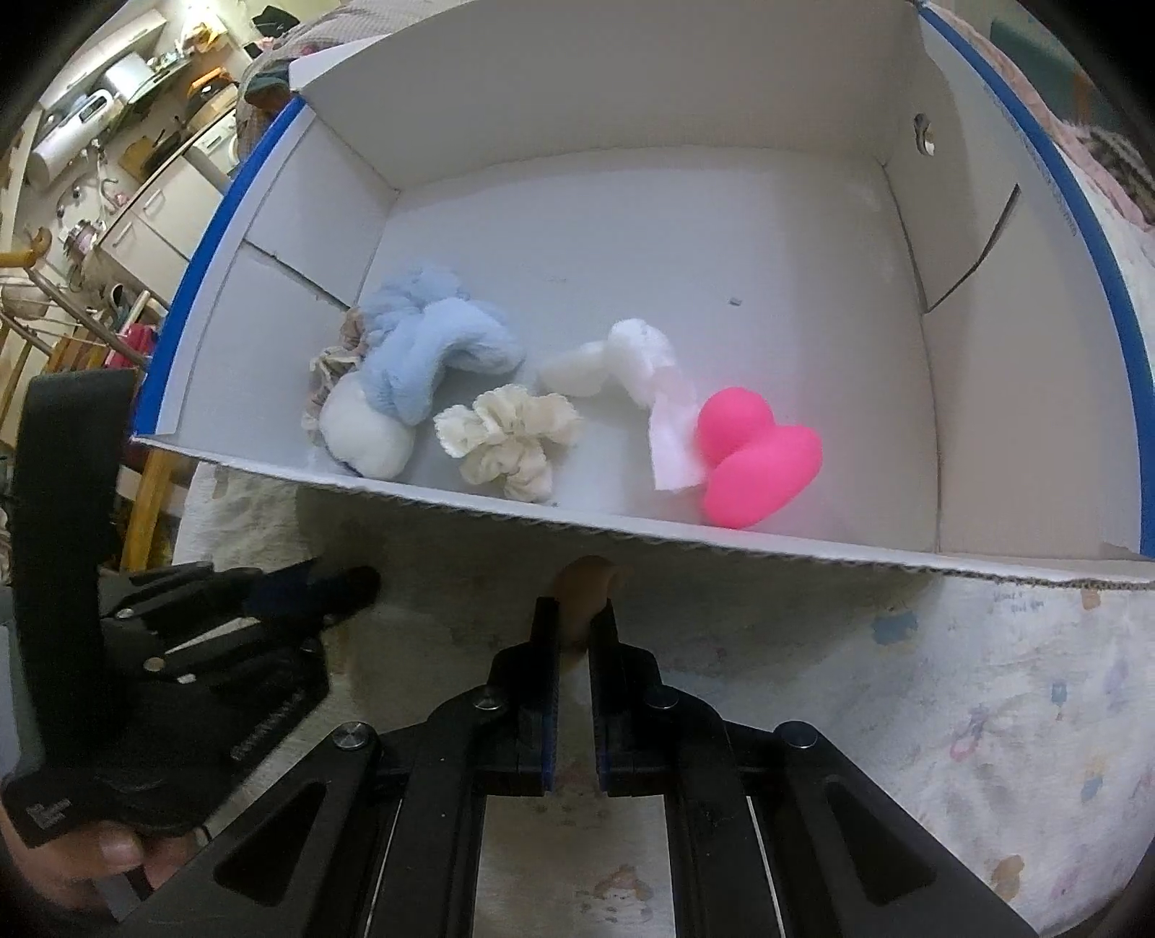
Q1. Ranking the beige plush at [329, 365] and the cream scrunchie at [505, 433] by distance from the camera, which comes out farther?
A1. beige plush

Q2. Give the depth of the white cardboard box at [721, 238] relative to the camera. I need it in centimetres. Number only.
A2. 17.4

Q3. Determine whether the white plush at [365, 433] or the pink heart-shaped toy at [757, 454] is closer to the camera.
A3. pink heart-shaped toy

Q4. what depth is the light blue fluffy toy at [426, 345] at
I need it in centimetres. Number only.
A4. 15.1

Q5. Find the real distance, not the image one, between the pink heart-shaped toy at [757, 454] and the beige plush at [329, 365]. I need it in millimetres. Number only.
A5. 193

